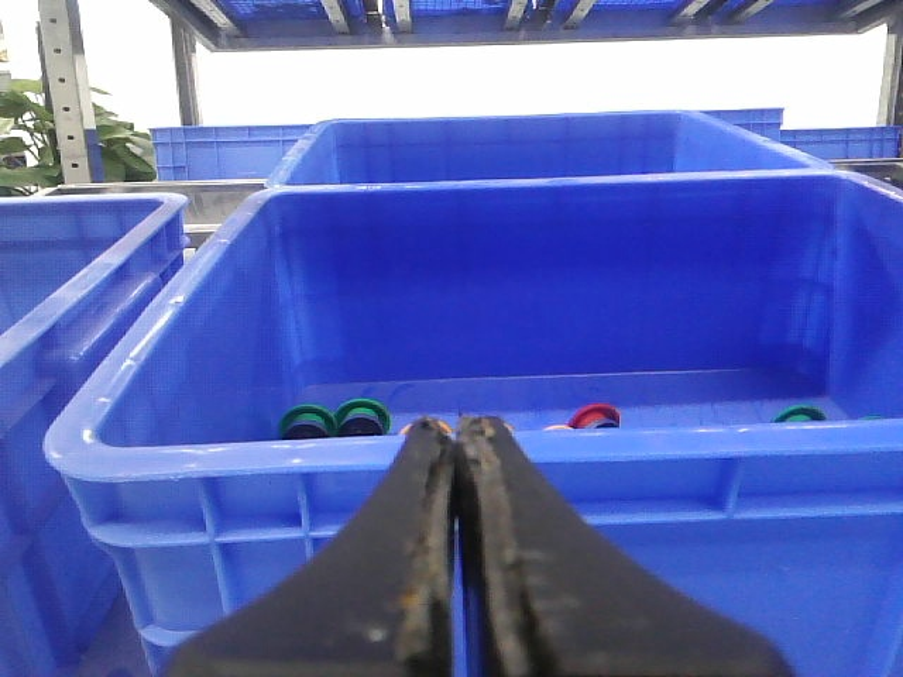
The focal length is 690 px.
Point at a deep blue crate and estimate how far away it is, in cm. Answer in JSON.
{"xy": [446, 148], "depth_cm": 80.9}
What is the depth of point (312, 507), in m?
0.214
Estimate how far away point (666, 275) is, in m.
0.520
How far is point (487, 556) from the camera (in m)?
0.075
